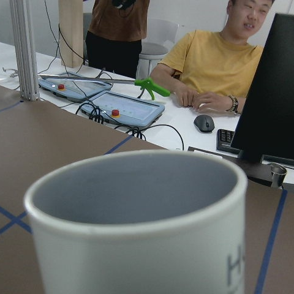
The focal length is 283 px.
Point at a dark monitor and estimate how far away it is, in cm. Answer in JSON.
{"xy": [287, 91], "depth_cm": 61.5}
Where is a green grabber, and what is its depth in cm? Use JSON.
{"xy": [149, 86], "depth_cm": 123.5}
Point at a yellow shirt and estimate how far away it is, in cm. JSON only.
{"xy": [213, 61], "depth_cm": 138.4}
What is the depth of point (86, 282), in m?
0.085
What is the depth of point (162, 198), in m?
0.154
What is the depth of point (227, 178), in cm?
12.2
